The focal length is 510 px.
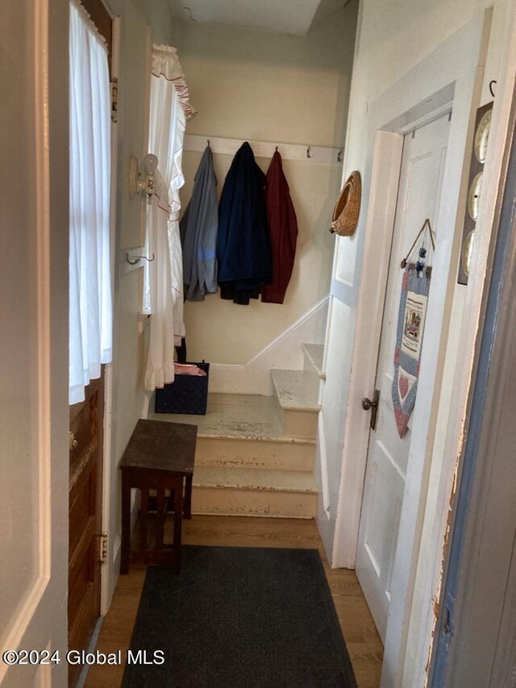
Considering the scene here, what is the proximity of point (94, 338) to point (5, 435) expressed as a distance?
0.85 meters

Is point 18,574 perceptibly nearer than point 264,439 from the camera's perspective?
Yes

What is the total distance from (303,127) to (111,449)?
2.40 meters

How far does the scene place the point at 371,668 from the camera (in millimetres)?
1898

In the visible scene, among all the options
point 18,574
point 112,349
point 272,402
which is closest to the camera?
point 18,574

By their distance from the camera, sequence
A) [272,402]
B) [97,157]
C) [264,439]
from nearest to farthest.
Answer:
[97,157], [264,439], [272,402]

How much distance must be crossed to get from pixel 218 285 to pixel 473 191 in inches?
88.8

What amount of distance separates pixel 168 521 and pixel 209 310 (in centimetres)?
140

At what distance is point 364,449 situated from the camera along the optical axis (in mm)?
2316

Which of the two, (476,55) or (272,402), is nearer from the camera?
(476,55)

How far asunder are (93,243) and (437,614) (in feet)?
4.00

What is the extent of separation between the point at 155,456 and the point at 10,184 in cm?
177

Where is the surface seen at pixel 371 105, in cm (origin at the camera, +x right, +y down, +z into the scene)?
(47, -100, 215)

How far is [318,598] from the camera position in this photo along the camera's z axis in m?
2.24

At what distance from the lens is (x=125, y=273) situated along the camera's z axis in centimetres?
198

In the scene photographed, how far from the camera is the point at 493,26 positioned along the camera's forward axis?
120cm

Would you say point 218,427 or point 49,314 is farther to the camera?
point 218,427

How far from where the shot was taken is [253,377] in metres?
3.58

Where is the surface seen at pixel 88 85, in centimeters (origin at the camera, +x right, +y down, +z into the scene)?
(-44, -67, 134)

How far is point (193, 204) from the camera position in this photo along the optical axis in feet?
10.6

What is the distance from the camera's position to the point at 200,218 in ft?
10.5

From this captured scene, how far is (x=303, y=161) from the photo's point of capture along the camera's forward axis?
334cm

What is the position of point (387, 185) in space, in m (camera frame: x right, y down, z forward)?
(0.53, -0.65, 2.11)
